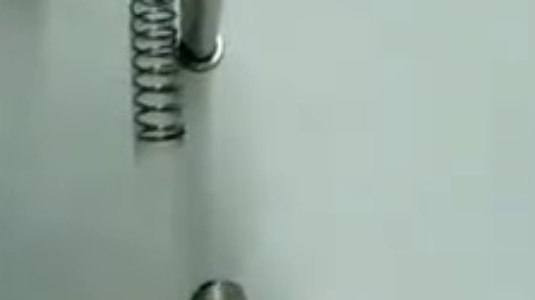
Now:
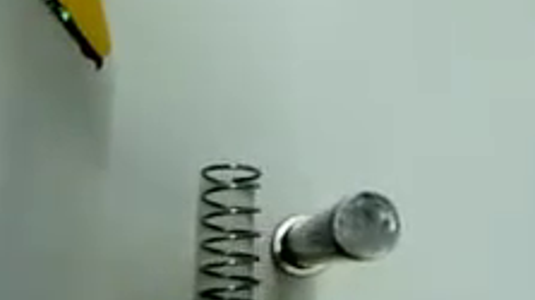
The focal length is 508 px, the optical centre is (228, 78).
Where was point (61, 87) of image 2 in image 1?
out of view
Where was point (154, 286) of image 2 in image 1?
[74, 104]
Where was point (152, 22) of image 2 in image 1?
out of view
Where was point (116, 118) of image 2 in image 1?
out of view
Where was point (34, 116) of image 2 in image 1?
out of view
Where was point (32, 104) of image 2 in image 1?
out of view
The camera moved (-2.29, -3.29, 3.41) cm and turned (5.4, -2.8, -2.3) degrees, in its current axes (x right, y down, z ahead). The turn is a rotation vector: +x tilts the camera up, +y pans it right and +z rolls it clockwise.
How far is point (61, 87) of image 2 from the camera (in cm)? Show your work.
Match in image 1: out of view, so can't triangulate
Estimated depth ≈ 14.3 cm
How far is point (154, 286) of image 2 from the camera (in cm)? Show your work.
Match in image 1: (74, 104)
Lens distortion: too large to triangulate
Estimated depth ≈ 12.3 cm
